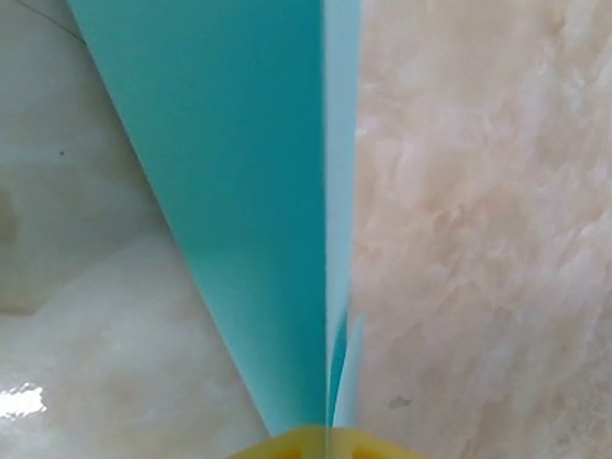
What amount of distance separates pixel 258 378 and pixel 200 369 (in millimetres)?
18

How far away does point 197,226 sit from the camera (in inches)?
5.00

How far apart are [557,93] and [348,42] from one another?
124mm

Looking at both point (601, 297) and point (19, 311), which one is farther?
point (601, 297)

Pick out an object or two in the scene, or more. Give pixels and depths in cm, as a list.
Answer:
- paper [239, 140]: 12.5 cm

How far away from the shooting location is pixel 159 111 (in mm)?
114

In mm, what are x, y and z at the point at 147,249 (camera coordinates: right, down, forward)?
(-34, 4, 123)

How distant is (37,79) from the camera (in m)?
0.101

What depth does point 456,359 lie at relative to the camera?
0.229m

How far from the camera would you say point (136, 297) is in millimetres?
124

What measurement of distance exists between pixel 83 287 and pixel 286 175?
0.051 meters

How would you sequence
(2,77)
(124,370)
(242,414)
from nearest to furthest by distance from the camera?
1. (2,77)
2. (124,370)
3. (242,414)

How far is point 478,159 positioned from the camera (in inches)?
7.95

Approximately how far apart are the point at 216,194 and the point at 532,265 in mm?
179

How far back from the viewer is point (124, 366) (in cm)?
12.6

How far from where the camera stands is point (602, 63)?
0.827 ft

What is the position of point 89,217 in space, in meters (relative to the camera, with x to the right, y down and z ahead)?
(-0.042, -0.002, 0.113)

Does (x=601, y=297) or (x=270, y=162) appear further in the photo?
(x=601, y=297)
